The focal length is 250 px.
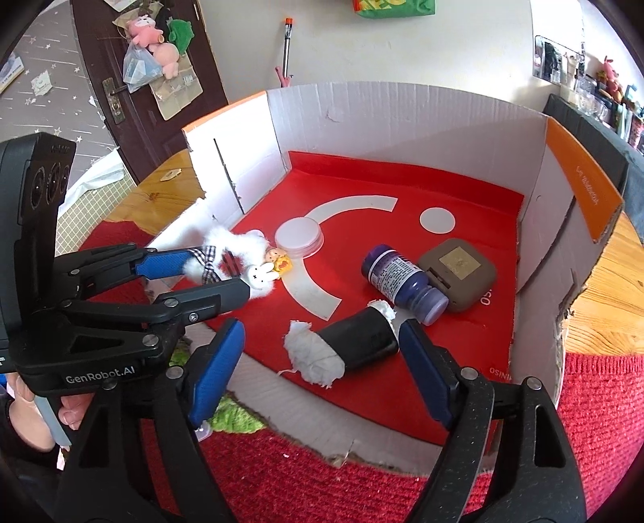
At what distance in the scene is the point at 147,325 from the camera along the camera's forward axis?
8.6 cm

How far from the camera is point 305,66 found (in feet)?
3.697

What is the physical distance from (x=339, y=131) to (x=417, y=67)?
3.833ft

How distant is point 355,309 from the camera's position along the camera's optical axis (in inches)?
6.28

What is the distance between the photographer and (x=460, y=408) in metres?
0.057

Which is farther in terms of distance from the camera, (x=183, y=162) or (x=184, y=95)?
(x=184, y=95)

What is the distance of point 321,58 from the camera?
3.472ft

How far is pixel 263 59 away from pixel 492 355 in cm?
173.0

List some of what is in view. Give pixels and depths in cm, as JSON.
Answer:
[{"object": "printed label", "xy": [399, 278], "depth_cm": 14.1}]

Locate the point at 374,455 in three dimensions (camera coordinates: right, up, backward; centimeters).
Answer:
(2.0, -7.4, -6.9)

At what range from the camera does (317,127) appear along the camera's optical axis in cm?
23.2

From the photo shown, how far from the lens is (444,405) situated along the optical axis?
0.203ft

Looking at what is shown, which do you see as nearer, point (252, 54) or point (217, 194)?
point (217, 194)

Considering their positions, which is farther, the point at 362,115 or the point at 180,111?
the point at 180,111

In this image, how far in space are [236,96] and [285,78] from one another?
588 millimetres

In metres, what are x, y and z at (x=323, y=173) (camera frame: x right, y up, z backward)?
(0.004, 0.094, -0.266)

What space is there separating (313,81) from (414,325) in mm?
1519

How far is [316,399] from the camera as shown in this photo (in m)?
0.121
